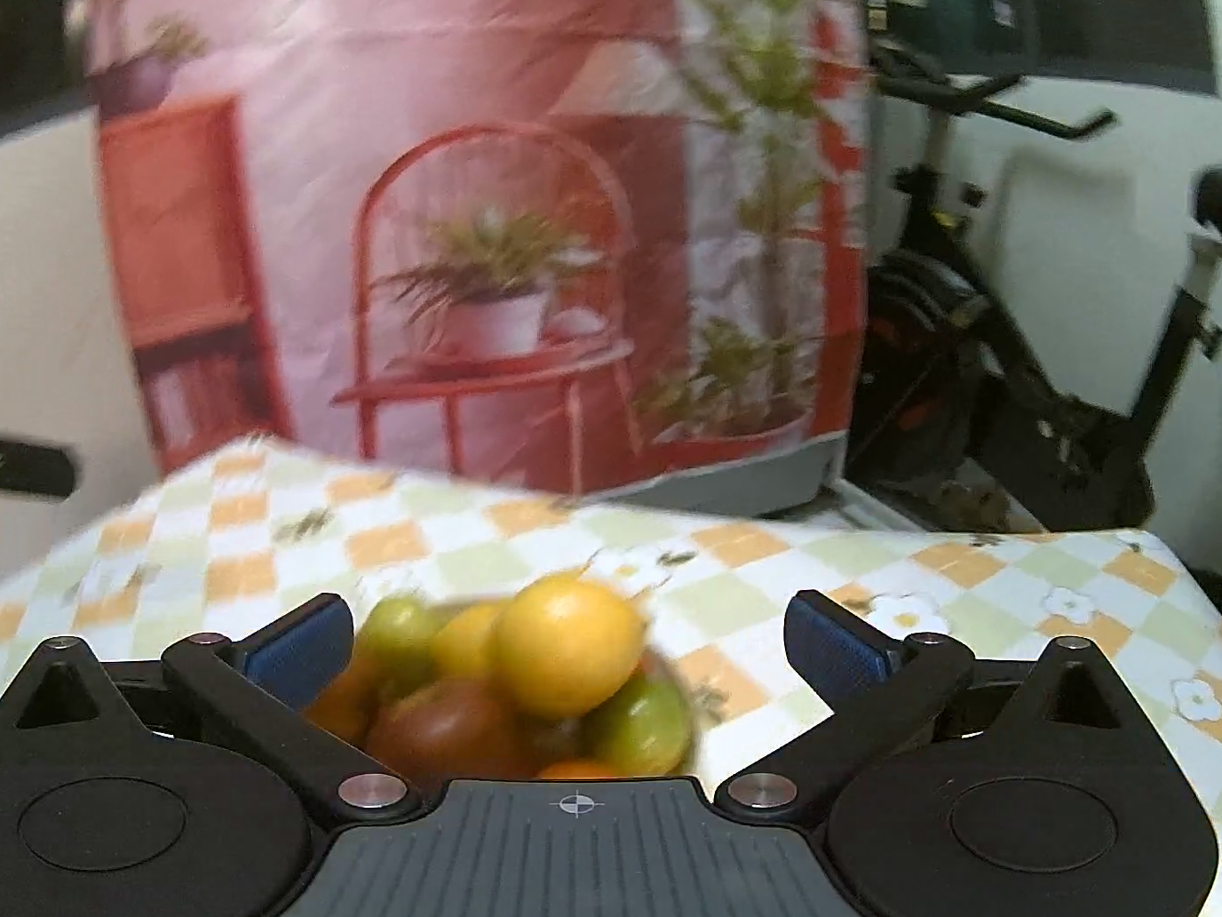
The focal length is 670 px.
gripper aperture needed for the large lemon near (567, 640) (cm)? 5.7
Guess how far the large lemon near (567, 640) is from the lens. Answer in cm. 23.6
